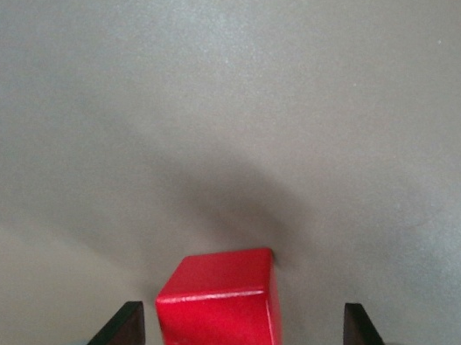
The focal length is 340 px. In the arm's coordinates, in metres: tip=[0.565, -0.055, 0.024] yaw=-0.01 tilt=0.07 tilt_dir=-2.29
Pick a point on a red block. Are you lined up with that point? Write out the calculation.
Red block: pixel (217, 304)
Spot straight below the gripper: (244, 324)
Gap right in the picture ~ -0.008 m
Gap up in the picture ~ 0.022 m
Picture right, in the arm's axes = (cos(yaw), sin(yaw)) = (cos(-0.01), sin(-0.01)) = (1.000, -0.010)
Picture up, in the arm's axes = (-sin(yaw), cos(yaw)) = (0.010, 1.000)
Move = gap right * picture right + gap up * picture up = -0.008 * (1.000, -0.010) + 0.022 * (0.010, 1.000) = (-0.008, 0.022) m
New position = tip + move = (0.565, -0.055) + (-0.008, 0.022) = (0.557, -0.033) m
Length of the move = sqrt((-0.008)**2 + 0.022**2) = 0.023 m
Lined up (within 0.02 m)? 0.023 >= 0.02, so no
